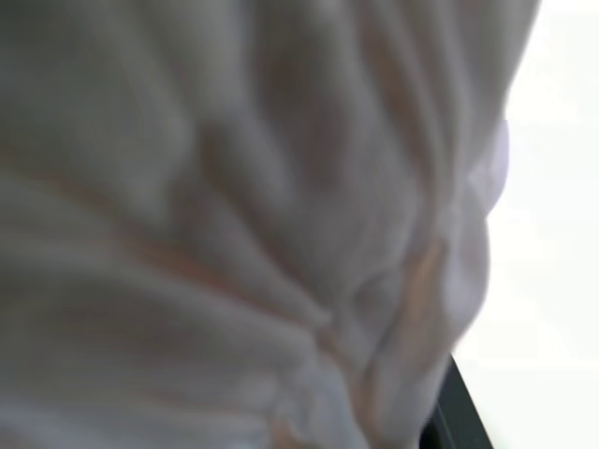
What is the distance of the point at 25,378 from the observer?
0.086 meters

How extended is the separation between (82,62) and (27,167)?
1.58 inches

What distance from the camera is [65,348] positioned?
12.0cm

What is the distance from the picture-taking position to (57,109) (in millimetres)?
104

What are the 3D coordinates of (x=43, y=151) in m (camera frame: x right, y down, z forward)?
(-0.075, -0.022, 0.108)

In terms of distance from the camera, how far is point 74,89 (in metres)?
0.114

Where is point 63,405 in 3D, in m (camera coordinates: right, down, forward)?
(-0.073, 0.057, 0.114)

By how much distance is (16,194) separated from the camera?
12.5 centimetres

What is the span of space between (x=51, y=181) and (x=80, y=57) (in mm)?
48

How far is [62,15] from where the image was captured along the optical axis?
3.50 inches

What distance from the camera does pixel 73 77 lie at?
4.15 inches

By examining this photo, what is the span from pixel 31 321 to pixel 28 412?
2.2 cm

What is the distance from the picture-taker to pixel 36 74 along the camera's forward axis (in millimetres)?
83

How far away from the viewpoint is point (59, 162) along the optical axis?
127 millimetres

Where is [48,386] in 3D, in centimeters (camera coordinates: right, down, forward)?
(-6.4, 4.2, 9.3)
